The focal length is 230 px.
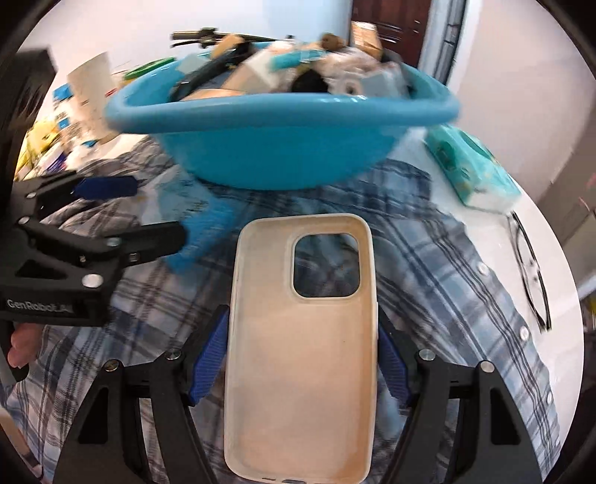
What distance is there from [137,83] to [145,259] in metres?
0.216

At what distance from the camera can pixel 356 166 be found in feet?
0.510

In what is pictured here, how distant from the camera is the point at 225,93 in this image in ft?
0.590

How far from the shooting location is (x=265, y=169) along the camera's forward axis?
0.140 meters

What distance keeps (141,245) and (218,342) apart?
0.057 m

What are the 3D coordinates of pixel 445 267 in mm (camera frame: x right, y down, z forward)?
(116, 15, 151)

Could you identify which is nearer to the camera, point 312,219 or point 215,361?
point 215,361

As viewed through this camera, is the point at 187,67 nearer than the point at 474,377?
No

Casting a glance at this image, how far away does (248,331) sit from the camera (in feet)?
0.345

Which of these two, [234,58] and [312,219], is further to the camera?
[234,58]

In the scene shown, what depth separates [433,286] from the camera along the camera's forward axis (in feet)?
0.467

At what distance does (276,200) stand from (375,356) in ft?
0.443

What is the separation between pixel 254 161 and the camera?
0.428 feet

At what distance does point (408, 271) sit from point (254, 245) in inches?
4.05

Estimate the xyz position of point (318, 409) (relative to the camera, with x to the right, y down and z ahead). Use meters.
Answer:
(0.010, 0.072, 0.084)

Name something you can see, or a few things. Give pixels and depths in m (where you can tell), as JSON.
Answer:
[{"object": "teal tissue pack", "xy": [473, 168], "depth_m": 0.170}, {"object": "white table", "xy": [559, 298]}, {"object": "beige phone case", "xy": [302, 365], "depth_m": 0.096}]

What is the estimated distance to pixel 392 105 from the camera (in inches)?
3.23

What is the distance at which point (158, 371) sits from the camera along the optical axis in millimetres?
61
